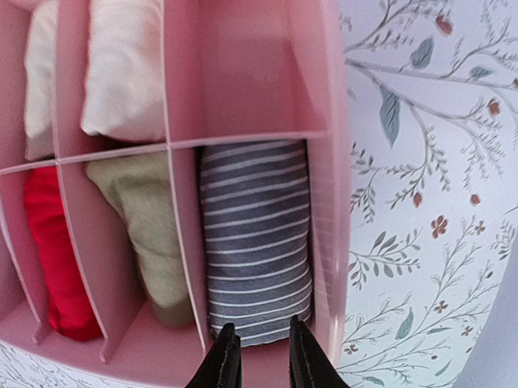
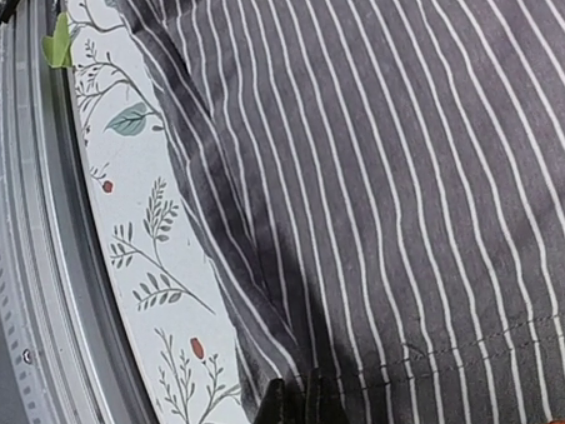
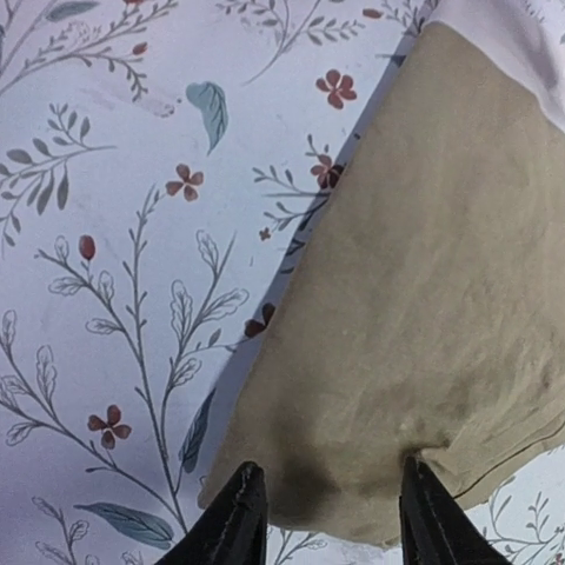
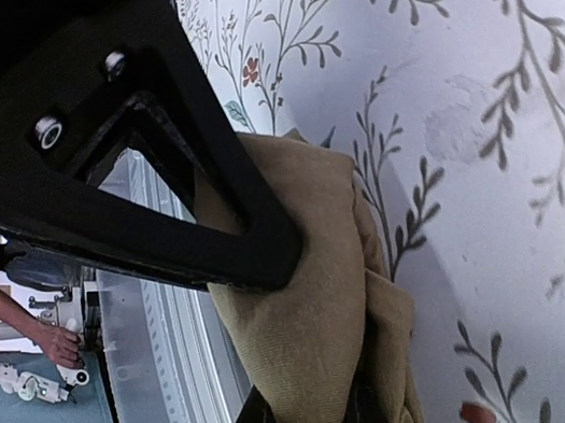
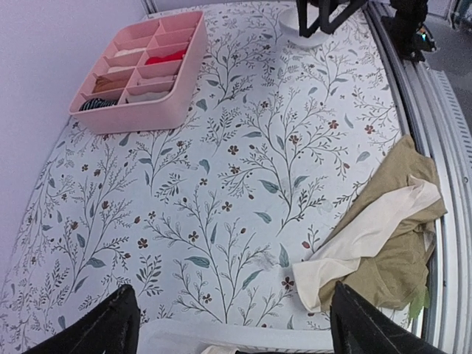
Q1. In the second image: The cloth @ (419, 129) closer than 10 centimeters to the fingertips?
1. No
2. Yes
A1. 2

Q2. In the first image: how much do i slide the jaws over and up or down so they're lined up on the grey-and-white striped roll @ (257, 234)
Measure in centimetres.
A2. left 0.2 centimeters, up 1.9 centimeters

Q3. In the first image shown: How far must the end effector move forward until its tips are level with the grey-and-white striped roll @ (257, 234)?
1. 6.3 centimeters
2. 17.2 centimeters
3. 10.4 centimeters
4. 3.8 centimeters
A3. 4

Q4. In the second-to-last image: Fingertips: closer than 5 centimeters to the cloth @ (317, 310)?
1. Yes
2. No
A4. 1

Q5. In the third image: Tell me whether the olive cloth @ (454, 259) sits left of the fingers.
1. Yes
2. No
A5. 2

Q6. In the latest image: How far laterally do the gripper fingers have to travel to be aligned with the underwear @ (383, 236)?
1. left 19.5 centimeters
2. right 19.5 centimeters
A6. 2

